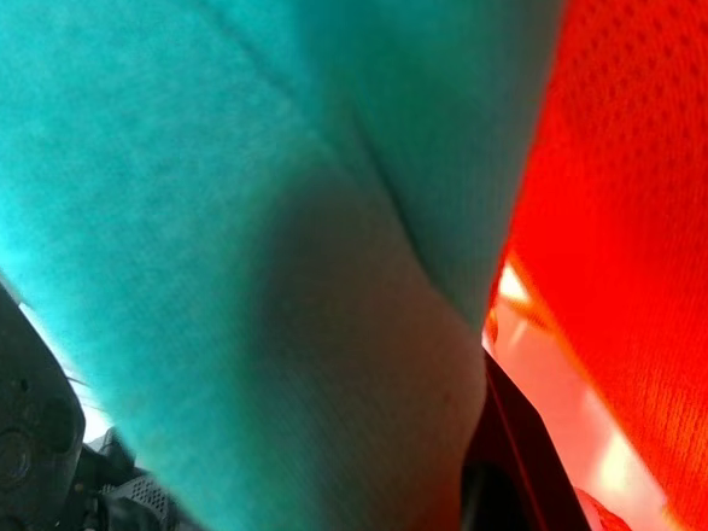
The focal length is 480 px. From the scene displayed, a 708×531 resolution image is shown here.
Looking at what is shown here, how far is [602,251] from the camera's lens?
12.1cm

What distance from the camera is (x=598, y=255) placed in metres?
0.122

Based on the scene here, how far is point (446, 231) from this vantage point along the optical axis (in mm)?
64

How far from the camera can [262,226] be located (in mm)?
57

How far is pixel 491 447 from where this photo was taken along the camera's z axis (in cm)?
6.5

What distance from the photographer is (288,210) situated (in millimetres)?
58
